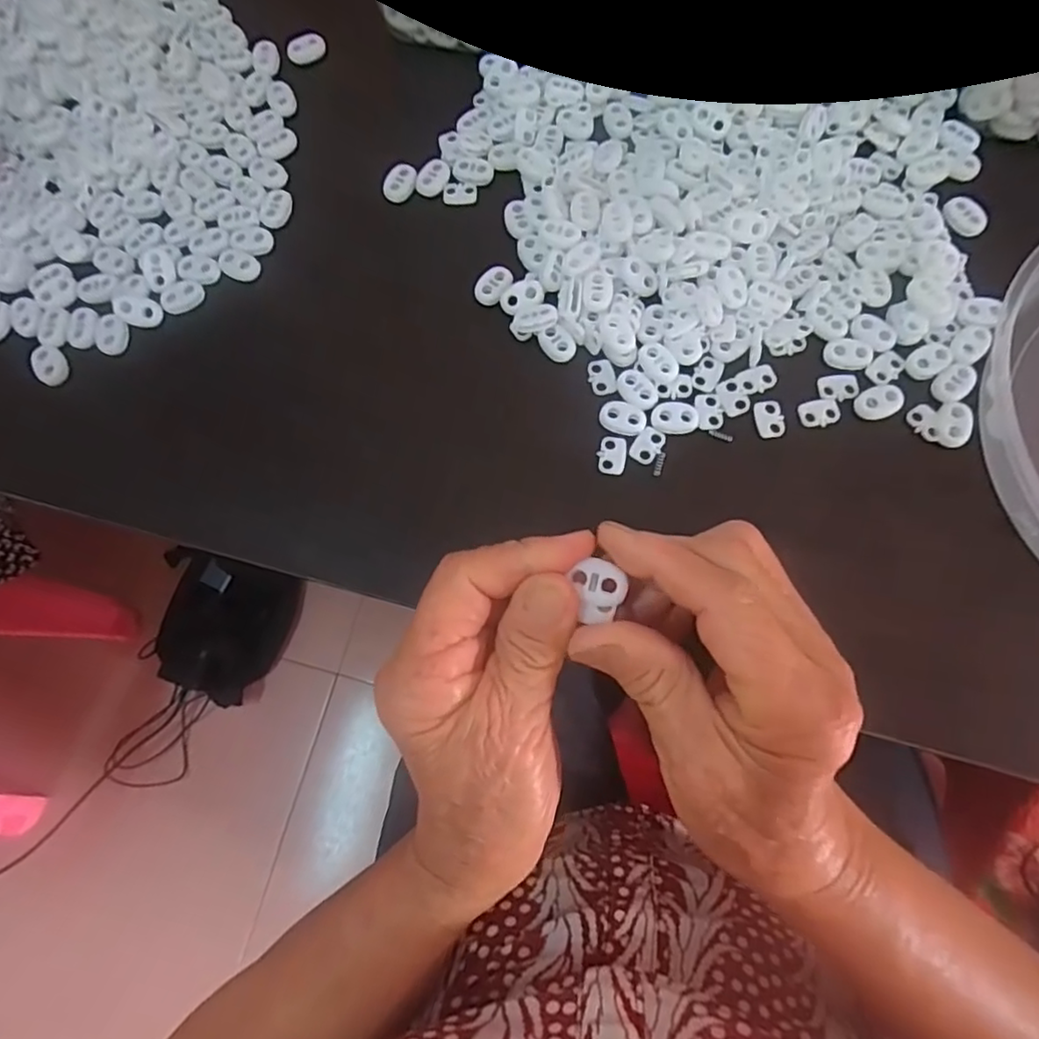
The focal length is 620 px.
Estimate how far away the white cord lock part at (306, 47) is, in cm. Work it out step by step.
Endpoints: (285, 50), (326, 50)
True size: about 2.4 cm
Size in the image = 326 - 285 = 41 px
Distance from the camera = focal length * true size / size in the image = 620 * 2.4 / 41 = 36.3 cm
